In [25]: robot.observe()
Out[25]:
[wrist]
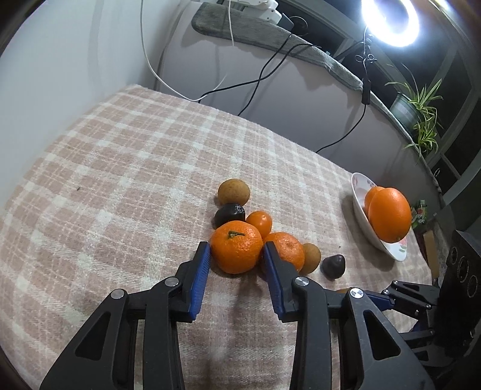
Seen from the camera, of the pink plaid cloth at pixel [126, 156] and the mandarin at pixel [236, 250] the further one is the pink plaid cloth.
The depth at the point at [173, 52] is 30.9cm.
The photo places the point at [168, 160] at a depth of 17.3cm.
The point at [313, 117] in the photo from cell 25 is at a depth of 42.5cm.
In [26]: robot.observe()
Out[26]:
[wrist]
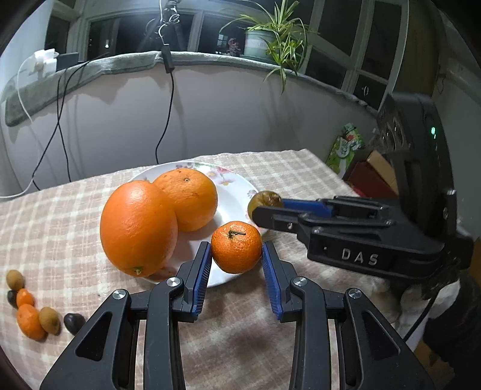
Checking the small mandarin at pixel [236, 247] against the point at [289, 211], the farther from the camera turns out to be the point at [289, 211].
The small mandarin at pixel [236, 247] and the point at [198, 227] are 8.2cm apart.
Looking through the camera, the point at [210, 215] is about 18.8cm away.
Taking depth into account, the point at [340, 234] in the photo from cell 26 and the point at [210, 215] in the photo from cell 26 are 13.3cm apart.
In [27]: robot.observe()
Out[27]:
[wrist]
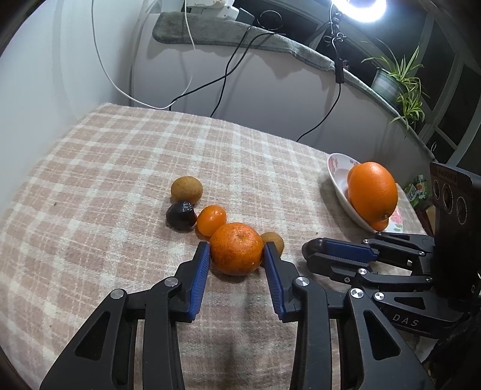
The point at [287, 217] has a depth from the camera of 19.4cm.
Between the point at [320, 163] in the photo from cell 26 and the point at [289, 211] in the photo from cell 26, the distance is 32.1cm.
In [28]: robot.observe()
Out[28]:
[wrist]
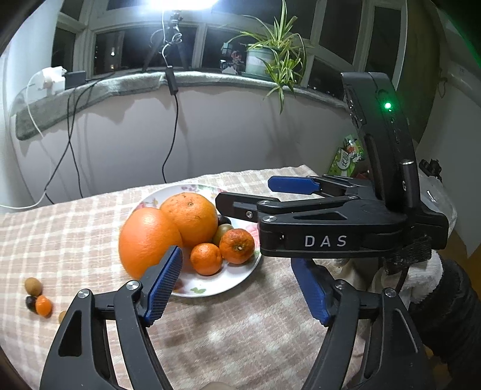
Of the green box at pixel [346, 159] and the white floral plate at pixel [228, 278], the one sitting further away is the green box.
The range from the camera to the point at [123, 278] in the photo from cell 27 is 10.4cm.
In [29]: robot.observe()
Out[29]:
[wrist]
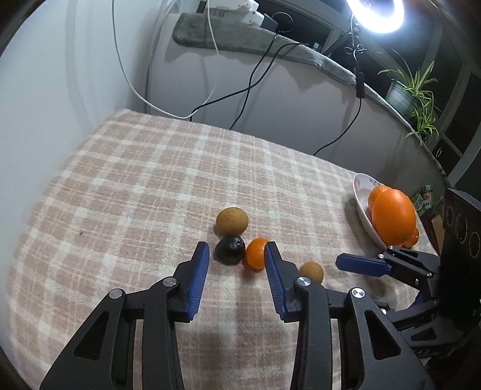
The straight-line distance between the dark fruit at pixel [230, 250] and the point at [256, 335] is 7.2cm.
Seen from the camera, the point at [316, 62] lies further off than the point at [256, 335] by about 17.7cm.
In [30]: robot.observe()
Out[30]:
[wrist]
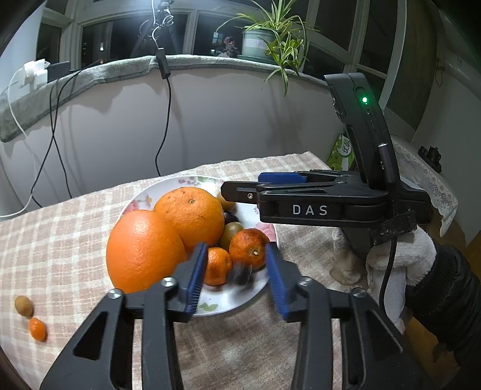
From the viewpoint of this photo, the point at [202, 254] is 10.5cm away.
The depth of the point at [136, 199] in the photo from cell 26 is 11.4cm.
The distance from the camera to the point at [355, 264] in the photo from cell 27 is 11.3cm.
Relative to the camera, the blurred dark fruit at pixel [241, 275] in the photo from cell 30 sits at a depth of 14.6cm.
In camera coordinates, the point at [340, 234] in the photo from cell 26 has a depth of 8.2cm.
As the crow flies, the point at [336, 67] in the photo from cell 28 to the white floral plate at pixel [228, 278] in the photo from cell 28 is 186.7cm.
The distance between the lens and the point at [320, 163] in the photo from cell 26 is 39.8cm.
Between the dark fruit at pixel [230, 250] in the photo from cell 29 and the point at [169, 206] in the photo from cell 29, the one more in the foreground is the dark fruit at pixel [230, 250] in the photo from cell 29.
